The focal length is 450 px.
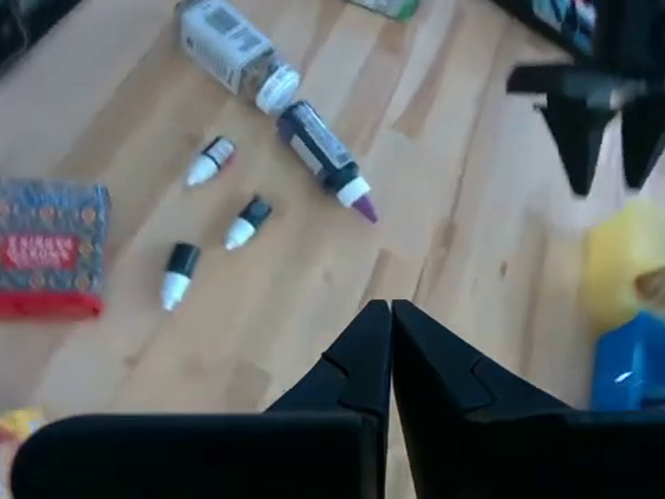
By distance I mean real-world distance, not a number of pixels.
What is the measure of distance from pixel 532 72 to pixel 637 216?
0.947 ft

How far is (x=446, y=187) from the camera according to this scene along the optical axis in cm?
45.2

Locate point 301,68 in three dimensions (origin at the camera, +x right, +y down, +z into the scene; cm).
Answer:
(-3.0, -17.6, 44.0)

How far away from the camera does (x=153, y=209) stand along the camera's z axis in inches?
13.69

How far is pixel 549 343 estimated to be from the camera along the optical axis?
16.88 inches

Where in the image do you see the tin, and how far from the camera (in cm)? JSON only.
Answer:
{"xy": [33, 248], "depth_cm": 27.6}

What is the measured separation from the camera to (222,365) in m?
0.327

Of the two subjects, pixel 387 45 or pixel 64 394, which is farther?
pixel 387 45

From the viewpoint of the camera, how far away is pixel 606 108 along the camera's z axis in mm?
293

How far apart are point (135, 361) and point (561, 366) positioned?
374mm

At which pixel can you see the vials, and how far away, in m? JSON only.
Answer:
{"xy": [248, 221], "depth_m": 0.352}

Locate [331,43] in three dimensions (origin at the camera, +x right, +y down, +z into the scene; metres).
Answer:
(0.000, -0.212, 0.464)

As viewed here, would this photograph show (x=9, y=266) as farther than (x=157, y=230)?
No

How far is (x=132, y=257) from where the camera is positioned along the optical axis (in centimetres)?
33.1

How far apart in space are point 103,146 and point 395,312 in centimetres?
32.9

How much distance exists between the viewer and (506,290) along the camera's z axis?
17.05 inches

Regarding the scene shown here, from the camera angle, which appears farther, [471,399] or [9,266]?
[9,266]

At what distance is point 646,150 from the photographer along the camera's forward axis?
339mm

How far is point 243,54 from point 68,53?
137 millimetres
